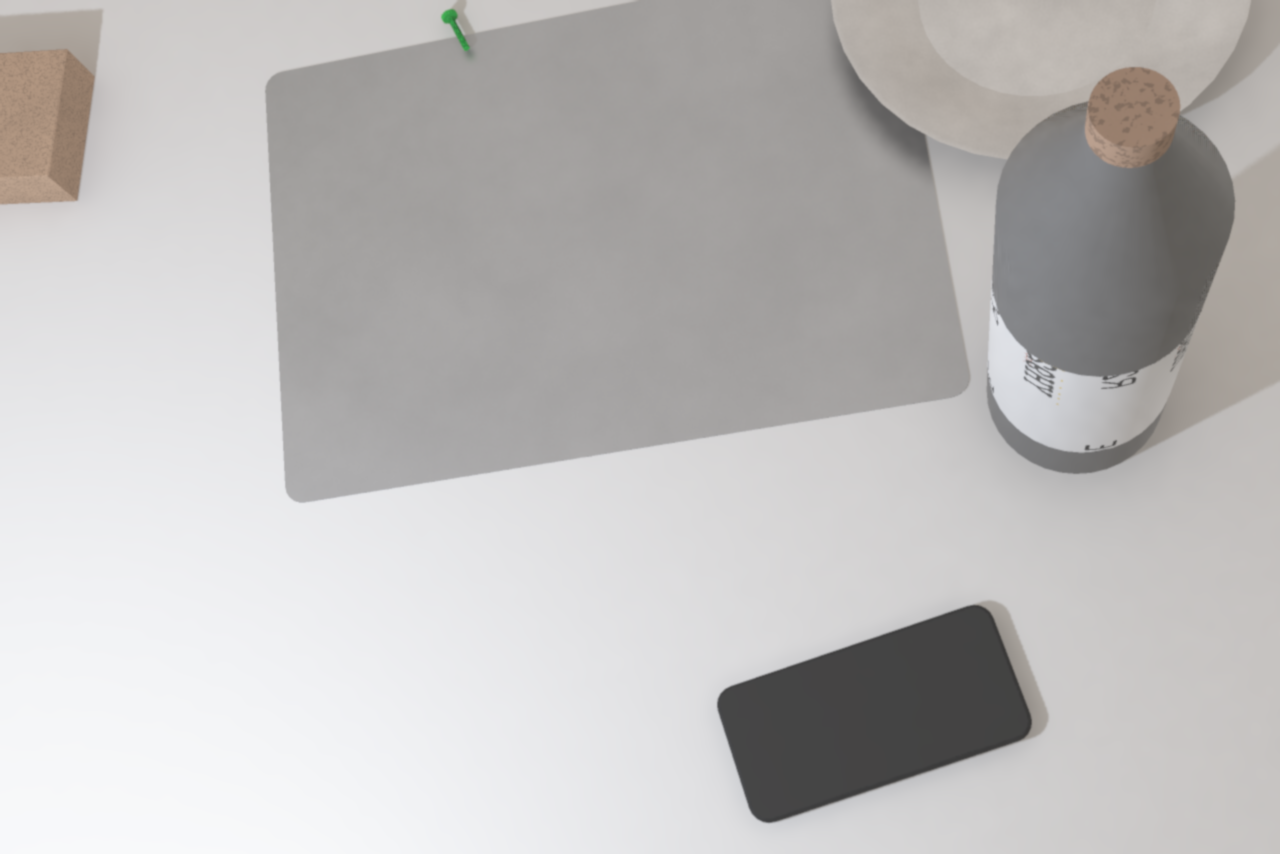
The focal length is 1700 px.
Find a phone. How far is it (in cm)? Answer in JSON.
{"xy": [873, 714], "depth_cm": 82.8}
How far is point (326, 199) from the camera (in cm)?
97.3
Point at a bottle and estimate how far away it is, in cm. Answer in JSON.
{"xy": [1101, 271], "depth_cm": 62.1}
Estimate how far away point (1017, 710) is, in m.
0.816
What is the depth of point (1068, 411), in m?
0.758
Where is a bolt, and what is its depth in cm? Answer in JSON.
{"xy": [451, 19], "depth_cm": 98.5}
